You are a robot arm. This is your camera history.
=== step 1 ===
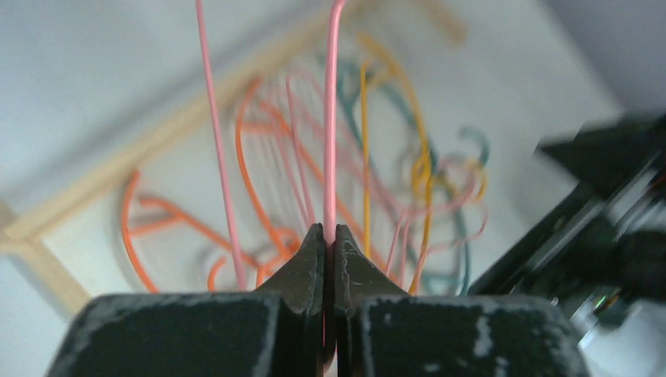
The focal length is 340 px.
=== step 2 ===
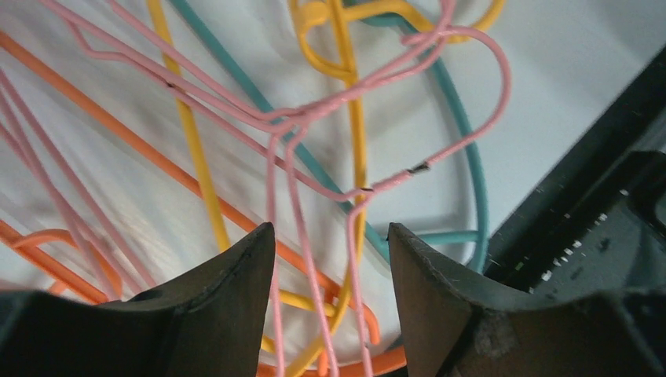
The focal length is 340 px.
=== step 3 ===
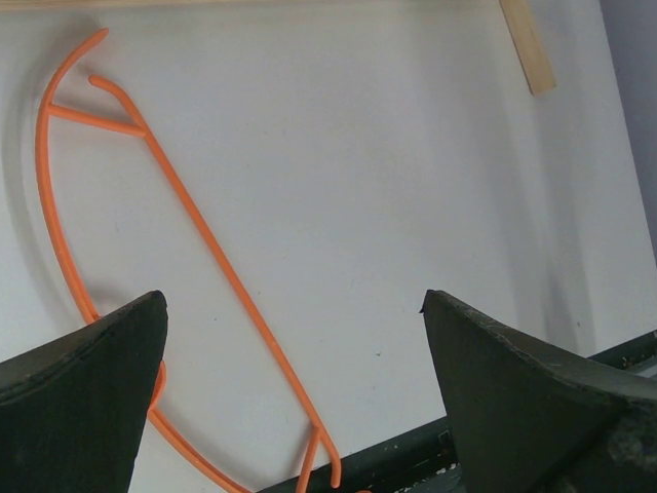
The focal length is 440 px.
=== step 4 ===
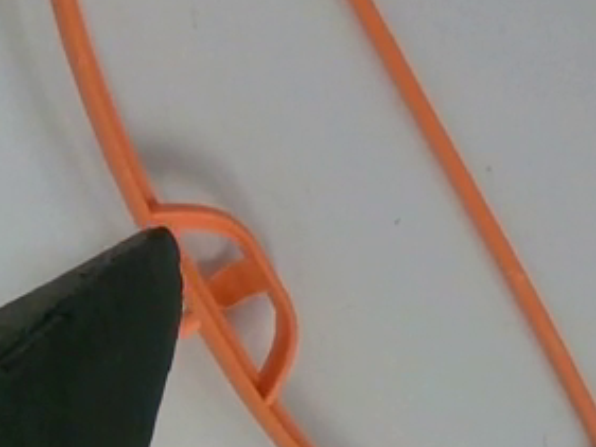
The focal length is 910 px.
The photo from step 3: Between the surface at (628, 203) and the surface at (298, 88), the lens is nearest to the surface at (298, 88).
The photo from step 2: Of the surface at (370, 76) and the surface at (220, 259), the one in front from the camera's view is the surface at (220, 259).
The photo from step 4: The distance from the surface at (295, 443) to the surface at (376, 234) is 7 centimetres.
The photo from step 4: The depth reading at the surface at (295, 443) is 27 centimetres.
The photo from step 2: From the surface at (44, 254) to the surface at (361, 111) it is 21 centimetres.
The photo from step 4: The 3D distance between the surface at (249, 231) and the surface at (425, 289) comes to 6 centimetres.
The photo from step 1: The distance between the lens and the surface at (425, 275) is 44 centimetres.
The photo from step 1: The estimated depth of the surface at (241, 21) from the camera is 45 centimetres.
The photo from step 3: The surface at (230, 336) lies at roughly 31 centimetres from the camera.
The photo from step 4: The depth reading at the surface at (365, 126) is 29 centimetres.
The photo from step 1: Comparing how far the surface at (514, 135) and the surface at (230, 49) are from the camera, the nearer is the surface at (230, 49).
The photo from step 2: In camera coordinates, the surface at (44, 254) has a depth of 21 centimetres.
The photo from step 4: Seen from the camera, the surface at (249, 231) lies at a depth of 27 centimetres.
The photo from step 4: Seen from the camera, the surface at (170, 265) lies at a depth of 15 centimetres.
